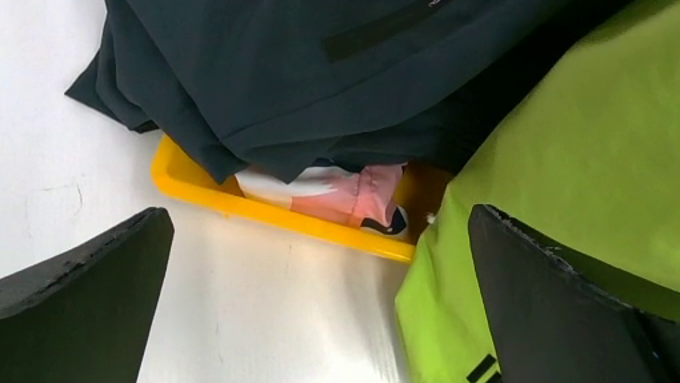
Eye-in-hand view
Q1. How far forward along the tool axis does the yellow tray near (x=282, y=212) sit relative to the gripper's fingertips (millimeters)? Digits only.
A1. 110

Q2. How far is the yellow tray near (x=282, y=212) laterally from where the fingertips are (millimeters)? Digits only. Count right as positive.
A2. -26

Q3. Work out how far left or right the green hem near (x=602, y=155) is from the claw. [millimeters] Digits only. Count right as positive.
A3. 109

